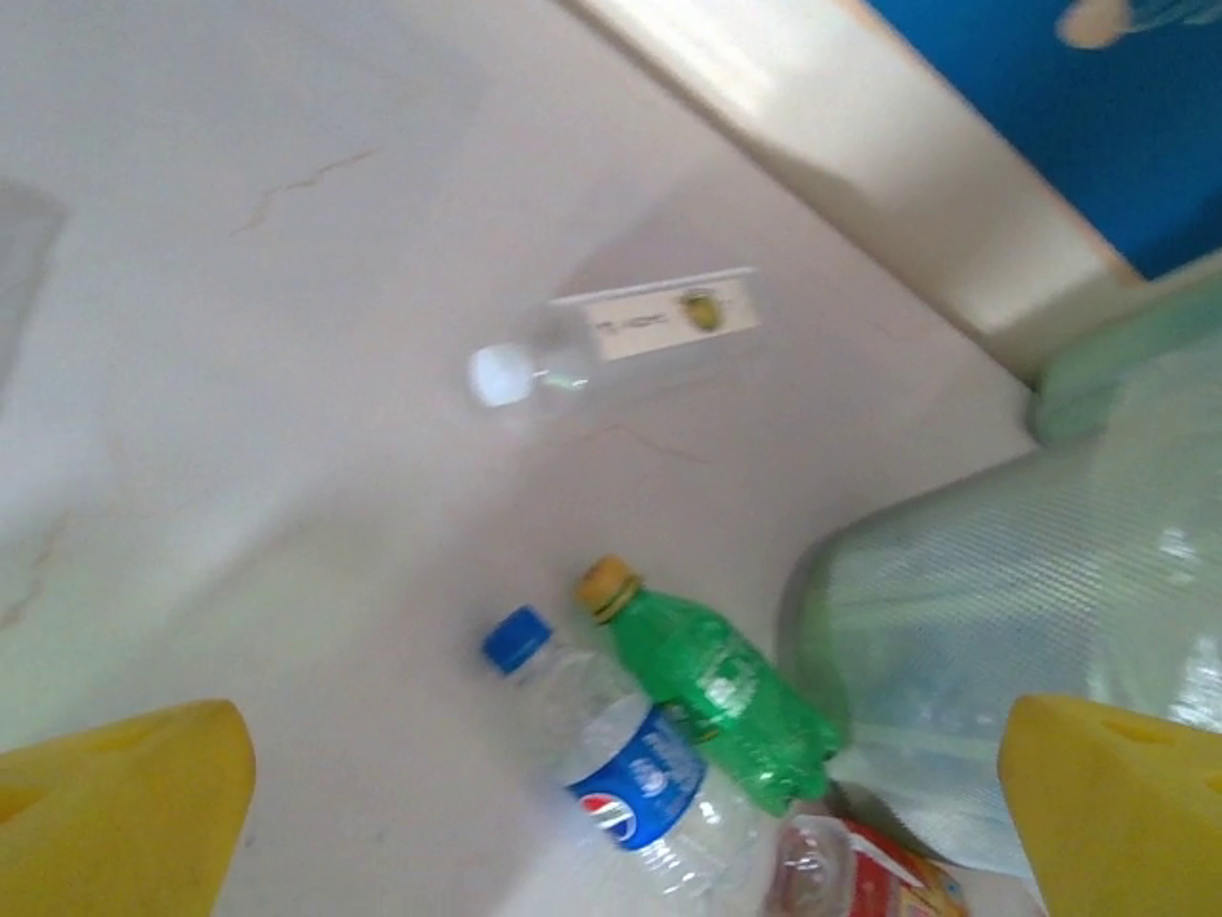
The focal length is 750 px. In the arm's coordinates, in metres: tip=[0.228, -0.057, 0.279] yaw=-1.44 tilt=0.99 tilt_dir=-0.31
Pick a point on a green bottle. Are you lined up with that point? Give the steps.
Green bottle: at (694, 663)
Going straight down, the gripper lands at: (268, 768)
Offset right in the picture ≈ 0.173 m
Offset up in the picture ≈ 0.046 m
Picture right, in the arm's axes = (cos(yaw), sin(yaw)) = (cos(-1.44), sin(-1.44)) = (0.130, -0.991)
Picture up, in the arm's axes = (-sin(yaw), cos(yaw)) = (0.991, 0.130)
Move = offset right * picture right + offset up * picture up = 0.173 * (0.130, -0.991) + 0.046 * (0.991, 0.130) = (0.068, -0.165) m
New position = tip + move = (0.228, -0.057) + (0.068, -0.165) = (0.296, -0.222) m
Length of the move = sqrt(0.068^2 + (-0.165)^2) = 0.178 m
Lined up (within 0.02 m)? 0.178 >= 0.02, so no
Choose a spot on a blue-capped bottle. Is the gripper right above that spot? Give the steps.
Blue-capped bottle: at (669, 810)
Going straight down, the gripper lands at: (268, 768)
Offset right in the picture ≈ 0.156 m
Offset up in the picture ≈ -0.018 m
Picture right, in the arm's axes = (cos(yaw), sin(yaw)) = (cos(-1.44), sin(-1.44)) = (0.130, -0.991)
Picture up, in the arm's axes = (-sin(yaw), cos(yaw)) = (0.991, 0.130)
Move = offset right * picture right + offset up * picture up = 0.156 * (0.130, -0.991) + (-0.018) * (0.991, 0.130) = (0.002, -0.157) m
New position = tip + move = (0.228, -0.057) + (0.002, -0.157) = (0.230, -0.214) m
Length of the move = sqrt(0.002^2 + (-0.157)^2) = 0.157 m
Lined up (within 0.02 m)? 0.157 >= 0.02, so no
